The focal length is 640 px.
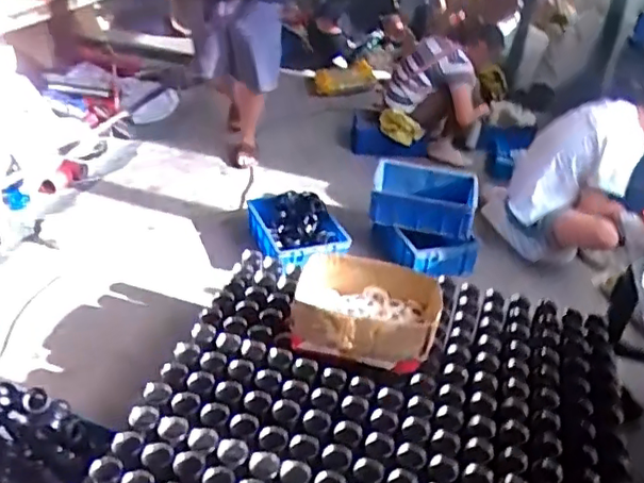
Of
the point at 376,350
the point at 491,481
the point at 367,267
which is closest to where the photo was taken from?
the point at 491,481

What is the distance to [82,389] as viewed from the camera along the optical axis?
2.058 m

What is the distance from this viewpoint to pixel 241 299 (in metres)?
1.994

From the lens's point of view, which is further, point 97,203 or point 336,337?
point 97,203

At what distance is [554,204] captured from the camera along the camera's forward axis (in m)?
2.785

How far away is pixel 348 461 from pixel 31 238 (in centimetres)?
173.9

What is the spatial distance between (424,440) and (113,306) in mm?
1295

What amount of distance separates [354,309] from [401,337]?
0.282 metres

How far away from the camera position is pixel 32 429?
64.68 inches

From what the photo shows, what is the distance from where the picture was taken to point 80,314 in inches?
90.80

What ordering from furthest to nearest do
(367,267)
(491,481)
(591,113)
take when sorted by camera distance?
(591,113), (367,267), (491,481)

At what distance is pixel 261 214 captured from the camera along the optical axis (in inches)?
111.92

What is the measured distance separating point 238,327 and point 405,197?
47.91 inches

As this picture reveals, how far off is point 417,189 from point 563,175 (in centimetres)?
62.4

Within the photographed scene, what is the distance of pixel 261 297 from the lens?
6.517 ft

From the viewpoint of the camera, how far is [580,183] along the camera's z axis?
8.964 ft

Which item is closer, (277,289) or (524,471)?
(524,471)

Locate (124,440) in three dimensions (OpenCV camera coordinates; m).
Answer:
(-0.455, 0.459, 1.481)

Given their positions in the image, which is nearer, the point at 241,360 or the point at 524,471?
the point at 524,471

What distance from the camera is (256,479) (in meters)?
1.417

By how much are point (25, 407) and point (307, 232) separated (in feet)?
4.353

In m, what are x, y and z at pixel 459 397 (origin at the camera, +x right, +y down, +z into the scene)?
(0.354, 0.402, 1.649)

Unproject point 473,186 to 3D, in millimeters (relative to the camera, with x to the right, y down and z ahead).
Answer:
(637, -231, 2698)
